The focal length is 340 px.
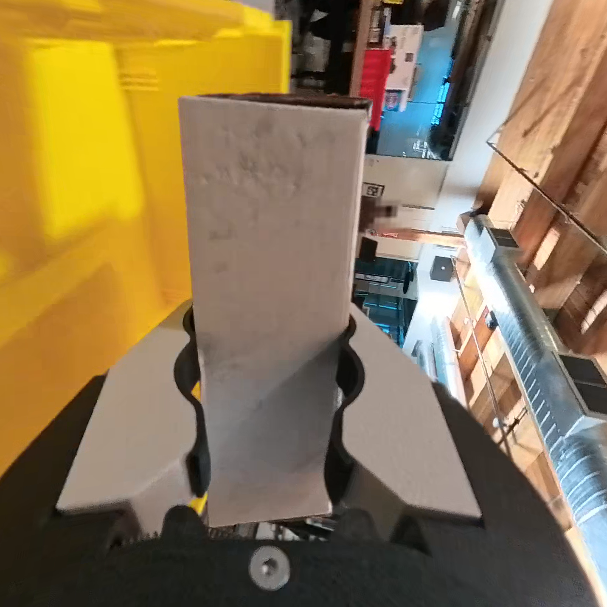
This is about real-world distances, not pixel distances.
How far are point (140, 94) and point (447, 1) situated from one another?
211.27 inches

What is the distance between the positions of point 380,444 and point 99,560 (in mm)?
55

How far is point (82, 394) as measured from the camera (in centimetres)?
7.8

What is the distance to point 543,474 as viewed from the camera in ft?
13.312

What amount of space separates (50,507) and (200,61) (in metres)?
0.227

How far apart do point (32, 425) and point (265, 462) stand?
144 millimetres

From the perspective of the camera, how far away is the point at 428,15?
413.0 cm

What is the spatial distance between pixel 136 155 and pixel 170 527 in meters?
0.243

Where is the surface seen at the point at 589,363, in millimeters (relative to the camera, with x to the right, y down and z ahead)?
(2209, 506, 2899)

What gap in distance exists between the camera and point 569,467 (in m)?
2.465

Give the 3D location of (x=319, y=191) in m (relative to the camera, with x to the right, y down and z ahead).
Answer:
(0.003, -0.031, 0.102)

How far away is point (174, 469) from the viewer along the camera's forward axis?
0.205 ft

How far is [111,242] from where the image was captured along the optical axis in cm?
21.6

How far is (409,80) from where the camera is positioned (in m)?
1.820

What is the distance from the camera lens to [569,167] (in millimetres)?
4867

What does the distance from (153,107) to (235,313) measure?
0.180 m

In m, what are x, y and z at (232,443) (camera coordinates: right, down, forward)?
(-0.027, 0.053, 0.122)

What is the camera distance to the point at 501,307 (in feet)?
13.839
